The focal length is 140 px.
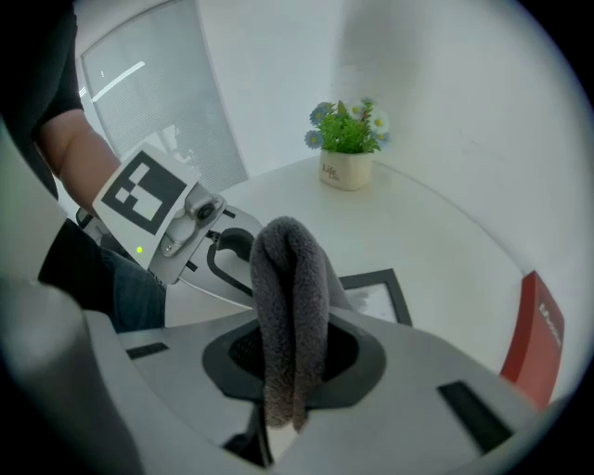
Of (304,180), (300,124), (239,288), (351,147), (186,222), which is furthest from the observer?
(300,124)

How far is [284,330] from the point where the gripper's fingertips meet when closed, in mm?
45

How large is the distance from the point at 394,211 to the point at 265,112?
39.85 inches

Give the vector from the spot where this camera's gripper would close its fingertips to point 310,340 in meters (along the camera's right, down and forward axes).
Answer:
(0.013, -0.003, -0.049)

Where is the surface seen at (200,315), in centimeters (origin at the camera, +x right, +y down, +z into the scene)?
(-13.9, 11.5, 15.9)

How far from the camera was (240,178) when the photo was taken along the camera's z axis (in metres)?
1.375

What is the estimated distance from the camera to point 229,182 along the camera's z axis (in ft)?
4.444

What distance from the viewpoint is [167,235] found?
98 millimetres

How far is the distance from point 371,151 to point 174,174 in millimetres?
308

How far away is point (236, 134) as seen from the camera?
1060 millimetres

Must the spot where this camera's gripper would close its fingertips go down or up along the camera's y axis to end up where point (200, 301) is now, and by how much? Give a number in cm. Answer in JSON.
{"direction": "down", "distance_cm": 4.8}

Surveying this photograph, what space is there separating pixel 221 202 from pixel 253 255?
9.9 cm

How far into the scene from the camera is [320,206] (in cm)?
27.0

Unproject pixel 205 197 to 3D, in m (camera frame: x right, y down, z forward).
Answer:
(-0.081, -0.033, 0.108)

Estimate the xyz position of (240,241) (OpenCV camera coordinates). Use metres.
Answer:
(-0.071, 0.008, 0.167)

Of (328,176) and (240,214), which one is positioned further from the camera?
(328,176)

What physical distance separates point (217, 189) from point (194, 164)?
0.353 m

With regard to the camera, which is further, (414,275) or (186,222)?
(414,275)

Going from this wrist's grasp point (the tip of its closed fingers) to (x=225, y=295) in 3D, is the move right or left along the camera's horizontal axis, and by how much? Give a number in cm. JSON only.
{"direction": "left", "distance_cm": 6.5}

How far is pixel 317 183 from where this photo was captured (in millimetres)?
330

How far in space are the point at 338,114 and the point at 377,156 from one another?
221 mm

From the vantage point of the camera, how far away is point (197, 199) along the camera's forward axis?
0.104 metres

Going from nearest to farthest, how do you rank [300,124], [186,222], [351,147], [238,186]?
1. [186,222]
2. [351,147]
3. [238,186]
4. [300,124]

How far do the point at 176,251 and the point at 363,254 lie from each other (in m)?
0.221

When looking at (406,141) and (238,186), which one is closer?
(406,141)

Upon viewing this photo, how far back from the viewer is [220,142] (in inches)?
41.37

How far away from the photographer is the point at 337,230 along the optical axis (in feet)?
0.732
